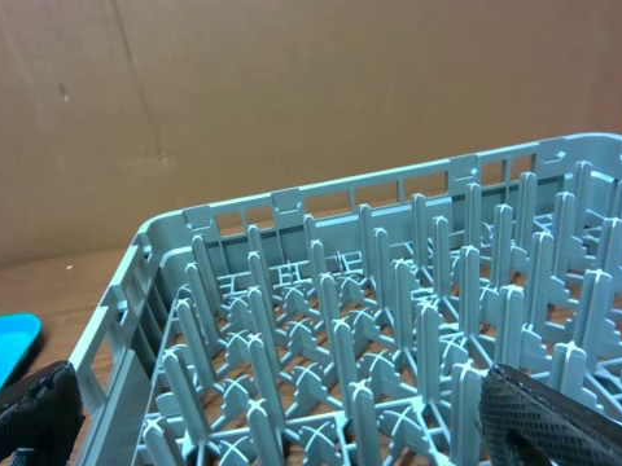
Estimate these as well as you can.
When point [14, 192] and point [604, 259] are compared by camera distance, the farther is point [14, 192].
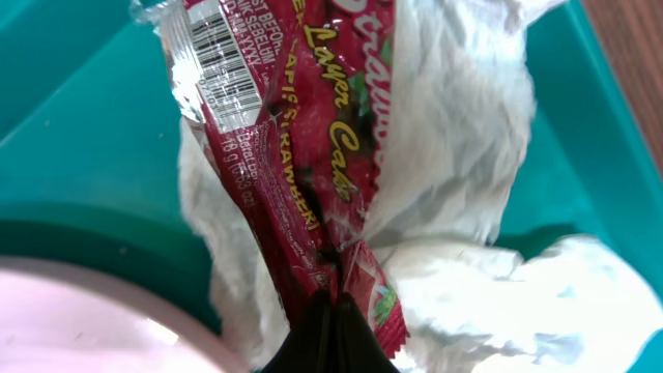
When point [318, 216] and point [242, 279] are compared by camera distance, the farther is point [242, 279].
